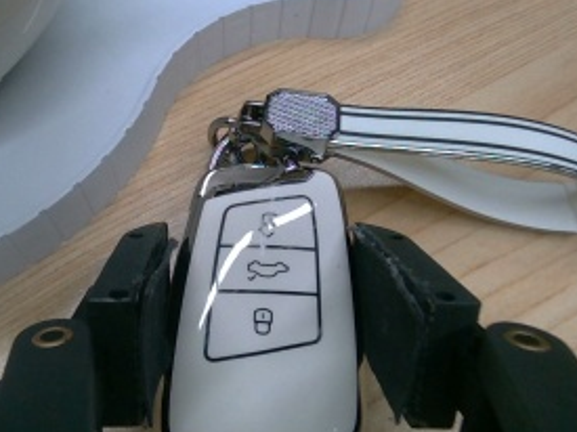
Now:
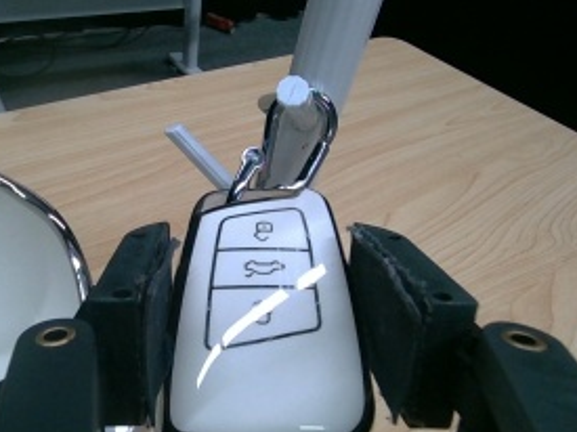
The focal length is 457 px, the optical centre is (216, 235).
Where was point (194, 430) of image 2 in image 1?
moved
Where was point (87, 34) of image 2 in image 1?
out of view
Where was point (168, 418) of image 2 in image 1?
on the gripper
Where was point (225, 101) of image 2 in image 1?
out of view
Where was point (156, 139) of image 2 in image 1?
out of view
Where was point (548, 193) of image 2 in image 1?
out of view
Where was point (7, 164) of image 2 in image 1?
out of view
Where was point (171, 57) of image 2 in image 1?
out of view
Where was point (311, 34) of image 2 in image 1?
out of view
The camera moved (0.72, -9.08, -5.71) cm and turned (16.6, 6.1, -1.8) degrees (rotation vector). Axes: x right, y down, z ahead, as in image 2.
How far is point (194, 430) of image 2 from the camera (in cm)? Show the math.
In image 1: it moved, so can't triangulate
Depth ≈ 7.8 cm
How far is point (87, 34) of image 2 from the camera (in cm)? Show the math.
In image 1: out of view, so can't triangulate
Depth ≈ 194.3 cm
